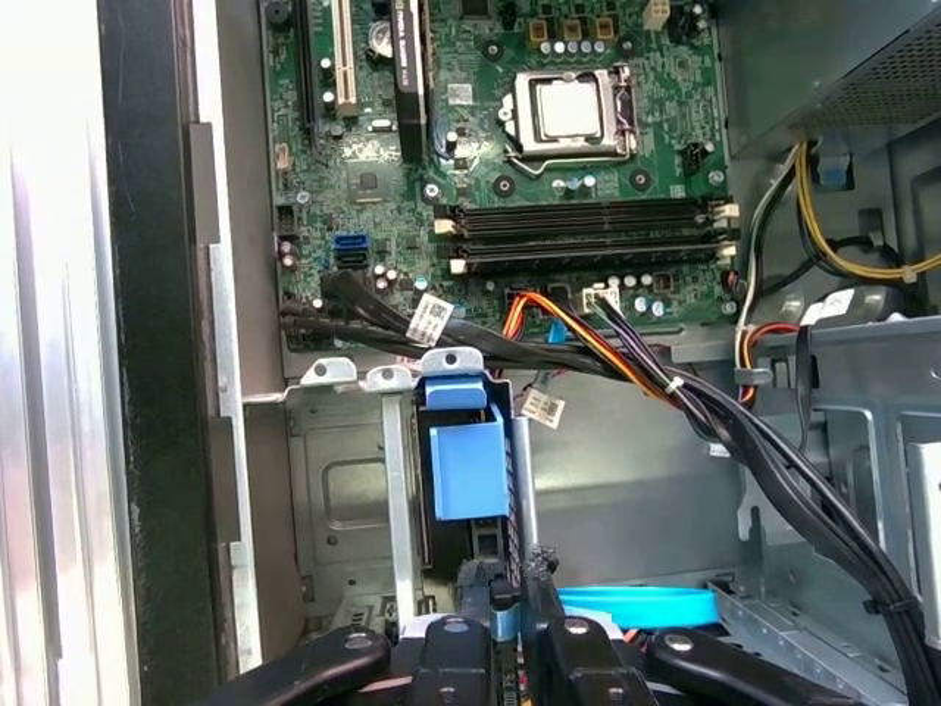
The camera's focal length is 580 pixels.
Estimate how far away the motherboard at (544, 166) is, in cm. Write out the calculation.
Actual span ≈ 24.5 cm
Edge pixels: (272, 166), (725, 166)
Span in the image = 725 - 272 = 453 px
Distance from the camera = focal length × actual span / span in the image = 580 × 24.5 / 453 = 31.4 cm
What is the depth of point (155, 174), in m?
0.141
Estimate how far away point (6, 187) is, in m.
0.302
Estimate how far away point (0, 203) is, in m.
0.301
